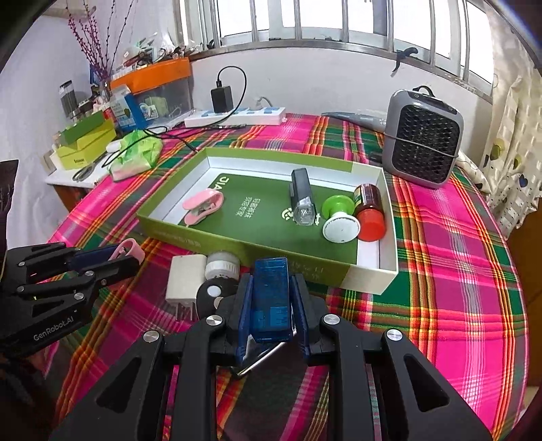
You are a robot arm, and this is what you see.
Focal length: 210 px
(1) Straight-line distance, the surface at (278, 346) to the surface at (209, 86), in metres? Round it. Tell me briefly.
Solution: The 3D distance between the surface at (278, 346) and the surface at (209, 86) comes to 0.78 metres.
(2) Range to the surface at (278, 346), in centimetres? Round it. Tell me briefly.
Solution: In this image, the depth of the surface at (278, 346) is roughly 12 centimetres.
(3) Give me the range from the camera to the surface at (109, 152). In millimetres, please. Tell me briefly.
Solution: The camera is separated from the surface at (109, 152) by 441 millimetres.
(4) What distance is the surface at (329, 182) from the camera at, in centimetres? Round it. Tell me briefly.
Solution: The estimated depth of the surface at (329, 182) from the camera is 25 centimetres.
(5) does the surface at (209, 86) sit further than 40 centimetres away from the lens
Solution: Yes
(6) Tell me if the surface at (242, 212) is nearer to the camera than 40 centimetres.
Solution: Yes
